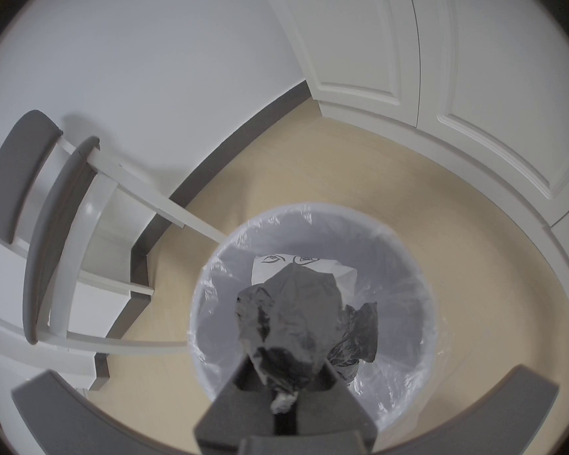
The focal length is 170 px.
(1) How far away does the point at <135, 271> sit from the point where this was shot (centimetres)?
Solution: 60.0
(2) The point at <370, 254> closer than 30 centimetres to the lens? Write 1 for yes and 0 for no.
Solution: 1
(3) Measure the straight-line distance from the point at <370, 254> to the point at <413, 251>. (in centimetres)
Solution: 23.9
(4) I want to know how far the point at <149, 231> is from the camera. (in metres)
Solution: 0.686
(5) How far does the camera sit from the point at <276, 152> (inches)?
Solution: 24.9
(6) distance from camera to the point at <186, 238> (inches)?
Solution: 24.8
